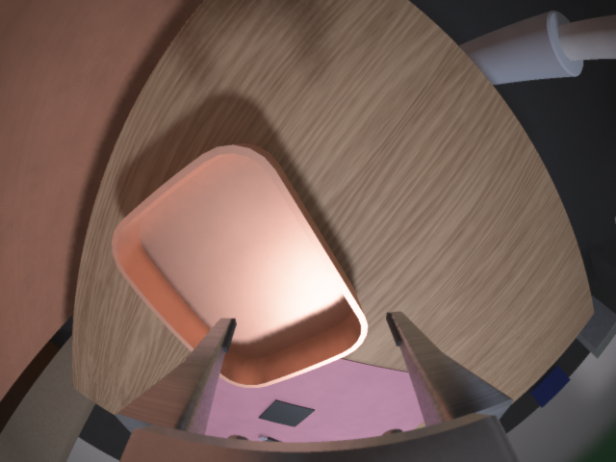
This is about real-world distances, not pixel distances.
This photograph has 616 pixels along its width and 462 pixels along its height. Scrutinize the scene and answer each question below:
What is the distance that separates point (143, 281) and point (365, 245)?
0.704ft

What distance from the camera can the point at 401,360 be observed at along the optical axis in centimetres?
31.2

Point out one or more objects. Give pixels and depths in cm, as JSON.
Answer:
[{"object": "tile", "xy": [286, 413], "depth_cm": 33.7}, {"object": "plug", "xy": [268, 439], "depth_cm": 36.5}, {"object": "tray", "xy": [241, 267], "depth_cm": 24.4}]

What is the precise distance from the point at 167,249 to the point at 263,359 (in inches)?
6.52

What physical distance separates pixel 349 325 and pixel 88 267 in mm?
315

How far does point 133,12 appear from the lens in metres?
0.192

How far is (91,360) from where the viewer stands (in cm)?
29.9

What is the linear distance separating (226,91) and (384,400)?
17.82 inches

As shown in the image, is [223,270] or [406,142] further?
[223,270]

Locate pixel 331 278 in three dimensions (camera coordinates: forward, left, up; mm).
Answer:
(253, -23, -46)

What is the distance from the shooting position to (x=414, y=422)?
386 millimetres

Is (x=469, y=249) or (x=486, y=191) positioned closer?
(x=486, y=191)

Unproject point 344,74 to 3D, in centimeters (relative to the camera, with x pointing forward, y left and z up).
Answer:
(19.3, -3.0, 13.1)

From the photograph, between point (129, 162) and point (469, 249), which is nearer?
point (129, 162)

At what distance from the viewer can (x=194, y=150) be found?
8.20 inches

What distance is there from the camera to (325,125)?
0.208m

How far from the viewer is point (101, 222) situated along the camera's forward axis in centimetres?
22.4

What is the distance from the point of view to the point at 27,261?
24.1cm
